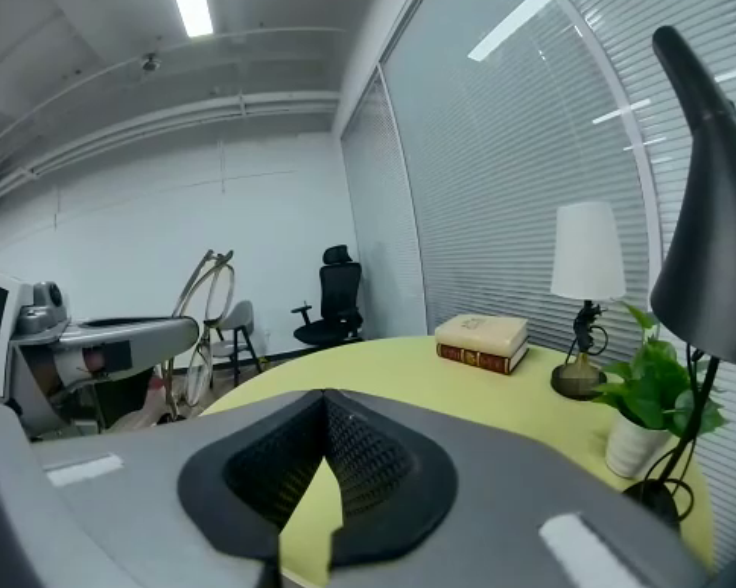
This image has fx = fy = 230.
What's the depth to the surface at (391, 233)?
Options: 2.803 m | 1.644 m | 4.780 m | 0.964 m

1.644 m

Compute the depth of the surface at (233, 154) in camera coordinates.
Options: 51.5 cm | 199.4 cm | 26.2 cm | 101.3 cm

199.4 cm

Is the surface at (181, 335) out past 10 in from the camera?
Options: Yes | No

No

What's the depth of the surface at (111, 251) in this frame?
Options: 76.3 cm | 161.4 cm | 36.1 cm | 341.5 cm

161.4 cm

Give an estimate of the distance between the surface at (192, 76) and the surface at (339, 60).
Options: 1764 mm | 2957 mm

1764 mm

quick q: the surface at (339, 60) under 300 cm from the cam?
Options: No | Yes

Yes

